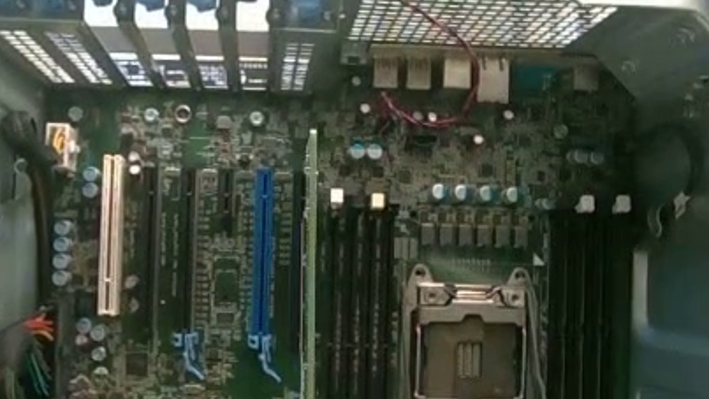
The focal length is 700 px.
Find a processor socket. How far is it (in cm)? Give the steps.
Pixel: (463, 359)
Edges: (402, 357), (527, 359)
Size in the image = √((527 − 402)² + (359 − 357)²) = 125 px
Physical size ≈ 6.9 cm
Distance = focal length × physical size ÷ size in the image = 700 × 6.9 ÷ 125 = 38.6 cm
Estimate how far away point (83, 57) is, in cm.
32.5
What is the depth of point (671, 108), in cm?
34.4
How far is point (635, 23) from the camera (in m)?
0.293
